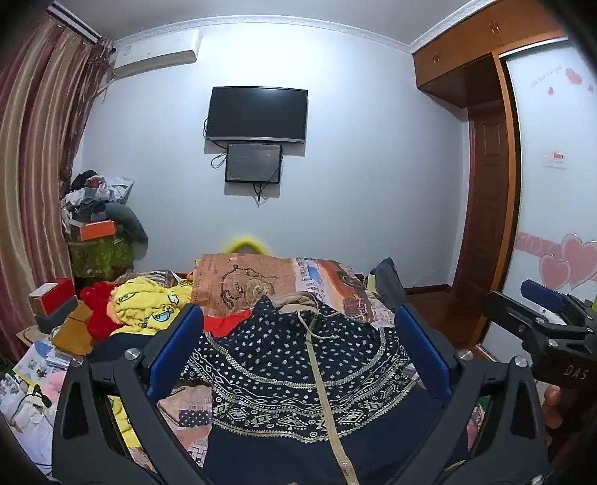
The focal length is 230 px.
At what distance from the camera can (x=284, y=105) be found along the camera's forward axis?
144.0 centimetres

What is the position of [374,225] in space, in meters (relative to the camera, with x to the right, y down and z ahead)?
(0.629, -0.134, 1.823)

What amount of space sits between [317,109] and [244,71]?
665 millimetres

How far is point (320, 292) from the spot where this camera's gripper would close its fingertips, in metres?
0.736

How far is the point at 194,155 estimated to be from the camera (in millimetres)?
1498

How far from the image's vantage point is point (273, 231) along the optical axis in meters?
1.719

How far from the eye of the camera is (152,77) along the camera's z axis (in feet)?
4.128

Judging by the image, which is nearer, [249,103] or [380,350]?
[380,350]

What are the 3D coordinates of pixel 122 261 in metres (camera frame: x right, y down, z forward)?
(-1.330, 0.155, 1.365)

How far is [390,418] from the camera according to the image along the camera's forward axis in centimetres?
25.3

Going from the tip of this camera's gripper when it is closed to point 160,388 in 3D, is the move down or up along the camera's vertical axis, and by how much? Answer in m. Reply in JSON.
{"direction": "down", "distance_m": 0.023}

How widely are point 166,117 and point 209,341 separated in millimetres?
1710

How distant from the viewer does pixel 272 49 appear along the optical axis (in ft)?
4.453

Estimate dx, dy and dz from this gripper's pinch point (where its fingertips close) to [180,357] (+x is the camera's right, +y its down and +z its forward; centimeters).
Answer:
(-5.3, 1.8, -4.6)

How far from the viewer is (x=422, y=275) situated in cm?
203.1

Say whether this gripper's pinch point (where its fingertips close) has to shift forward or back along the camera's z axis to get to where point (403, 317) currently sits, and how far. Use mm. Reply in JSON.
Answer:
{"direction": "back", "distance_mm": 21}

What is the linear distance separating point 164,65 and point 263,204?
1539 millimetres

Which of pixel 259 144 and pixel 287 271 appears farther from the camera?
pixel 259 144

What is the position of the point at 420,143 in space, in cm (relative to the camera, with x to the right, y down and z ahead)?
(110.4, -87.7, 171.5)

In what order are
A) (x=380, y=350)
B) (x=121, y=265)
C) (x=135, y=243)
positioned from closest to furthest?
(x=380, y=350) < (x=121, y=265) < (x=135, y=243)

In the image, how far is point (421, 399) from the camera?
285mm

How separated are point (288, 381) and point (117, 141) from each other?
2.103 meters

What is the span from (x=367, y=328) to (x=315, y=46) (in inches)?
79.80

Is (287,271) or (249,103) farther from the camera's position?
(249,103)

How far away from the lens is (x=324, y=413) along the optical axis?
29.1 centimetres

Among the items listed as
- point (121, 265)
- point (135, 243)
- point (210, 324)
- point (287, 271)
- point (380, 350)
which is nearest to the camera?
point (380, 350)

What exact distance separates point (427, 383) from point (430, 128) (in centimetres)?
228.9
